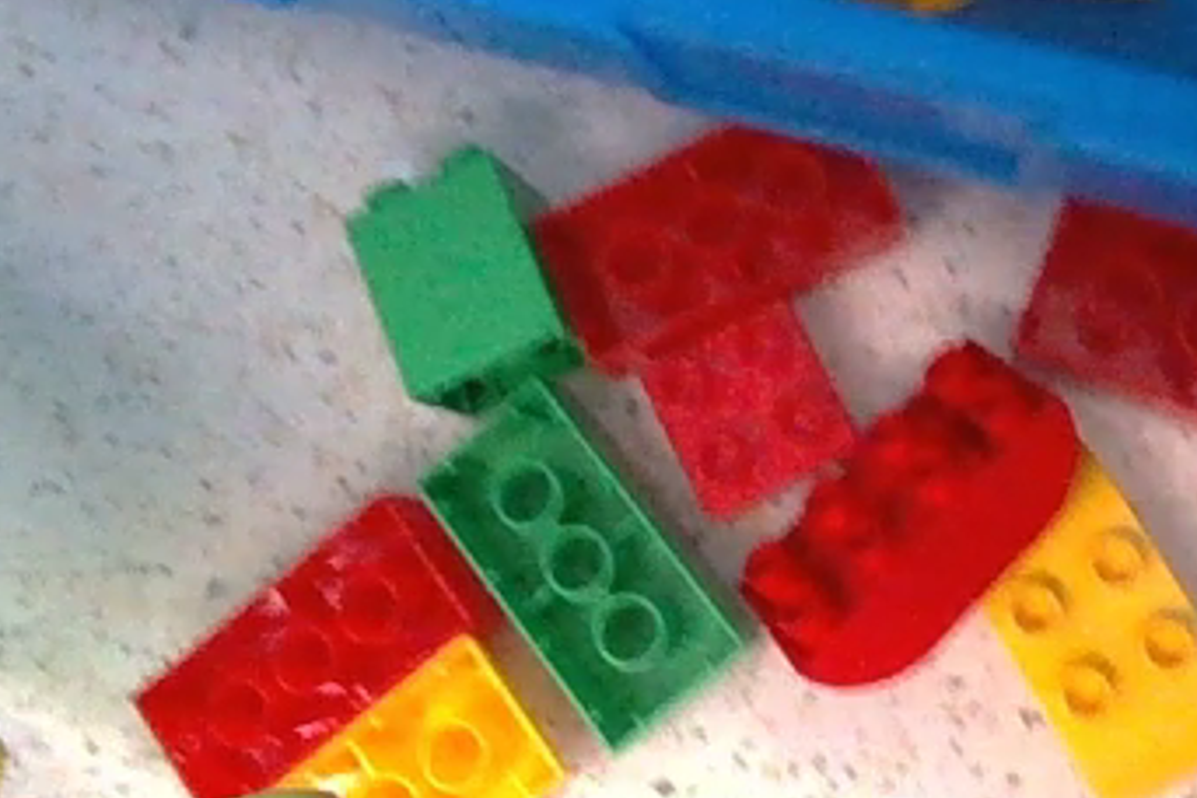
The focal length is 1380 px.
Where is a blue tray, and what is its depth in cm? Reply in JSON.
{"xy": [803, 78], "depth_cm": 23.0}
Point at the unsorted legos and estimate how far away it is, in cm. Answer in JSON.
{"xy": [803, 446], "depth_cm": 25.0}
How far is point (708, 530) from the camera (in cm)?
26.9
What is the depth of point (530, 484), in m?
0.258
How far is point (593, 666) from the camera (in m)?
0.252
